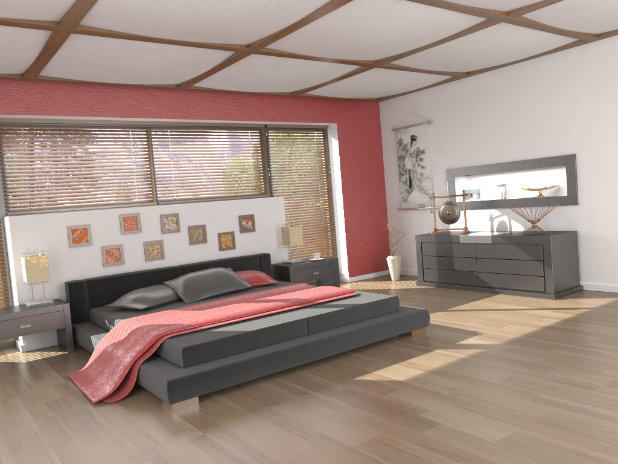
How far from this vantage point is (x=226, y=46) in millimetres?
4149

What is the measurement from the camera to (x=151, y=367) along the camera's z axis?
328cm

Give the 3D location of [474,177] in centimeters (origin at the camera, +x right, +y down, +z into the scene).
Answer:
(205, -68, 663)

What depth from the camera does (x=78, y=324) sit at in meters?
4.79

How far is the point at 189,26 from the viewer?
3519 mm

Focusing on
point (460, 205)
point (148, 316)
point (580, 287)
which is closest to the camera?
point (148, 316)

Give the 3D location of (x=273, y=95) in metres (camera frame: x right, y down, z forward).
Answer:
(-0.41, -1.57, 6.18)

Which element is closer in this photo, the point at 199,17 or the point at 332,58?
the point at 199,17

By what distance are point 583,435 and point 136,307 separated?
3.40 meters

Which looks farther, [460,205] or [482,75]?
[460,205]

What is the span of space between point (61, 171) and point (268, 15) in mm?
2910

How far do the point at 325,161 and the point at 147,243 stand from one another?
9.13ft

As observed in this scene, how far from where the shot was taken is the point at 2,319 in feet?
14.0

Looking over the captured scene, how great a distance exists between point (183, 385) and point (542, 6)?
3.52m

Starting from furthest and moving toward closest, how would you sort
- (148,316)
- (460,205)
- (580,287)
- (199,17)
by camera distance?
(460,205) → (580,287) → (148,316) → (199,17)

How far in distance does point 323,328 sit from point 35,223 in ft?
9.30

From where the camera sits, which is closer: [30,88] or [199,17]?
[199,17]

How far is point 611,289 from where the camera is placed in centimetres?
519

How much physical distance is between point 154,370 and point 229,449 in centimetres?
92

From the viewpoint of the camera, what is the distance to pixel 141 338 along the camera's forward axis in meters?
3.54

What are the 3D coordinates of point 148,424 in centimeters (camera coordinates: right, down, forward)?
(-86, 103, 287)

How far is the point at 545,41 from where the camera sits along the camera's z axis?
4.76 metres

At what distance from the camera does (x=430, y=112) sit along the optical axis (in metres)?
6.77
